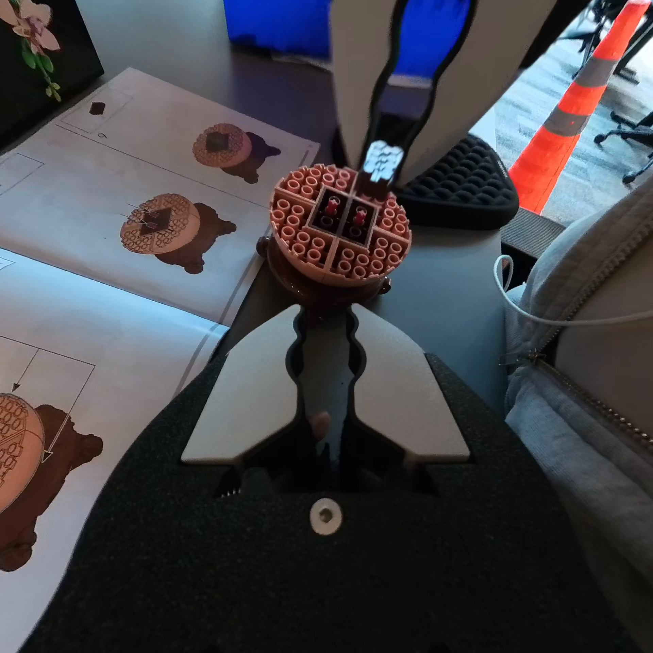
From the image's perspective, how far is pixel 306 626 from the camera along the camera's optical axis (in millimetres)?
38

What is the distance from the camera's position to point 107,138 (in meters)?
0.204

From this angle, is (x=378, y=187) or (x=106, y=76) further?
(x=106, y=76)

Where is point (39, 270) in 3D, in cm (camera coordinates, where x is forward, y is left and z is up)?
(15.0, 15.7, 3.1)

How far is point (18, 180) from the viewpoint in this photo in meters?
0.174

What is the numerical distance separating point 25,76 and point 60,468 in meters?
0.244

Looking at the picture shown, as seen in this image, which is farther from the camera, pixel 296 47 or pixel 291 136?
pixel 296 47

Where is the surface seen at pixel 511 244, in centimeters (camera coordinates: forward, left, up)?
(36.1, -24.4, 10.8)

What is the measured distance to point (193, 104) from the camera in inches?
9.45

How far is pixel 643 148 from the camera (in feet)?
6.938

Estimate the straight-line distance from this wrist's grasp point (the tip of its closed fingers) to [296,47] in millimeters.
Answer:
320

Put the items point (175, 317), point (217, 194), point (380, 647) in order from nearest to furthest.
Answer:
point (380, 647), point (175, 317), point (217, 194)

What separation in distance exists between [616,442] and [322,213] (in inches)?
6.67

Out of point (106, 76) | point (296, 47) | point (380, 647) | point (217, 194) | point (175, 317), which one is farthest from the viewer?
point (296, 47)

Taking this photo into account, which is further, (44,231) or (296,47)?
(296,47)

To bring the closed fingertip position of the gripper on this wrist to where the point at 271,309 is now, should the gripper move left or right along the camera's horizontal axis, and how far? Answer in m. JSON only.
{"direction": "left", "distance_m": 0.036}

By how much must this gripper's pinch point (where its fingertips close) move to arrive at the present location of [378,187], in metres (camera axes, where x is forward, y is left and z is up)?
(-0.016, -0.024, 0.056)

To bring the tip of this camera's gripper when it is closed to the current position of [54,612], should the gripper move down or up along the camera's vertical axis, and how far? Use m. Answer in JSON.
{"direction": "down", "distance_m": 0.053}

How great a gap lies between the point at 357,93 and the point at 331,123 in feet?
0.652

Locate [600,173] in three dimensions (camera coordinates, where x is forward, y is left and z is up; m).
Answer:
(1.806, -1.804, 1.010)

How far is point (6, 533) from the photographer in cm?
11.1

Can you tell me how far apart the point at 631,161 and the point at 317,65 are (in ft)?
9.608

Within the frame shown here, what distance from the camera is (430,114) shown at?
0.108m

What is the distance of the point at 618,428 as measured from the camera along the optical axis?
0.119 m

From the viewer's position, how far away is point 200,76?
258 millimetres

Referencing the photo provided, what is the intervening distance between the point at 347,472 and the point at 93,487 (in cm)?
11.8

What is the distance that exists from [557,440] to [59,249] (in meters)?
0.296
